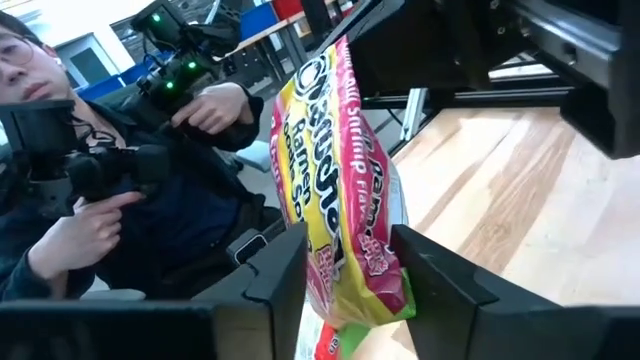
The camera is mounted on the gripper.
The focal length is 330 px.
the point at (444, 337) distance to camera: 3 inches
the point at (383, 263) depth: 4 inches
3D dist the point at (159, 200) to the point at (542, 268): 30 inches
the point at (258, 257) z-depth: 3 inches
